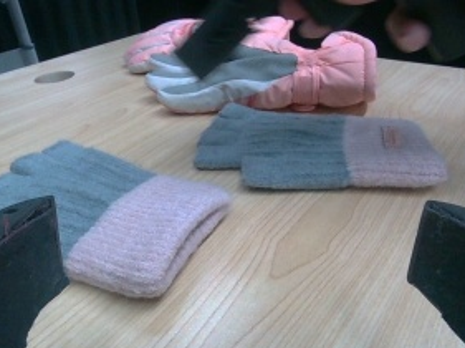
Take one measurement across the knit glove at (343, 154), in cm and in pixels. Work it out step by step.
Actual size ≈ 15.5 cm
Edge pixels: (199, 141), (445, 164)
Size in the image = sqrt((445 - 199)^2 + (164 - 141)^2) = 247 px
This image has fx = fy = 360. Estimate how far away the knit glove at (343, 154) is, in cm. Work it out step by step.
Distance = focal length * actual size / size in the image = 360 * 15.5 / 247 = 22.6 cm
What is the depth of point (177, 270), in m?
0.165
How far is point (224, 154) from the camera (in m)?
0.247
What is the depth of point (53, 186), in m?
0.229
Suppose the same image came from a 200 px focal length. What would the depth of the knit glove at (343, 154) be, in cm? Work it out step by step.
Distance = focal length * actual size / size in the image = 200 * 15.5 / 247 = 12.6 cm
